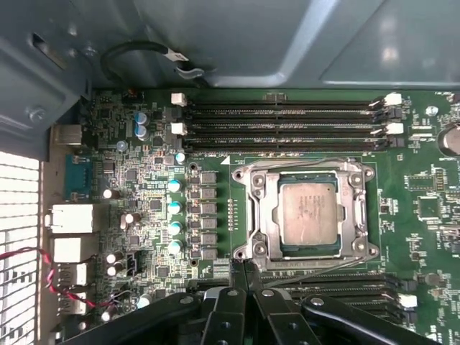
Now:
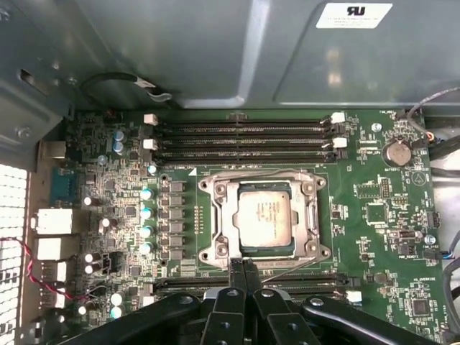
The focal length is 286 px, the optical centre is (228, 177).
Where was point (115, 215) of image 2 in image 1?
[138, 209]
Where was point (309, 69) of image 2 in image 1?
[377, 40]
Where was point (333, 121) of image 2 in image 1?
[386, 104]
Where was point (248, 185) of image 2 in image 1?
[289, 176]
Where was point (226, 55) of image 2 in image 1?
[282, 21]
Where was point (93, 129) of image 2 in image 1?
[110, 110]
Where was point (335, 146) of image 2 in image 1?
[389, 132]
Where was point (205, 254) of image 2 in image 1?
[240, 253]
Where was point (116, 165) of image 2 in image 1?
[138, 152]
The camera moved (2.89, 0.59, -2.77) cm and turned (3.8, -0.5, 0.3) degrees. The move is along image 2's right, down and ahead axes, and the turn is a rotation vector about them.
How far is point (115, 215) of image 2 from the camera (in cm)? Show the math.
In image 1: (138, 209)
Lens distortion: small
Corrected for the turn = (138, 209) rotated by (-3.8, 0.5, -0.3) degrees = (140, 229)
Parallax in x = 140 - 115 = 25 px
Pixels from centre = 140 - 228 = -88 px
Depth = (focal length × move right - pixels from centre × move ahead) / parallax = (286 × 2.89 - (-88) × (-2.77)) / 25 = (826.54 - 243.76) / 25 = 582.78 / 25 = 23.3 cm
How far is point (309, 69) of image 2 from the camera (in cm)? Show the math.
In image 1: (377, 40)
Lens distortion: small
Corrected for the turn = (377, 40) rotated by (-3.8, 0.5, -0.3) degrees = (375, 61)
Parallax in x = 375 - 309 = 66 px
Pixels from centre = 375 - 228 = 147 px
Depth = (focal length × move right - pixels from centre × move ahead) / parallax = (286 × 2.89 - 147 × (-2.77)) / 66 = (826.54 - (-407.19)) / 66 = 1233.73 / 66 = 18.7 cm
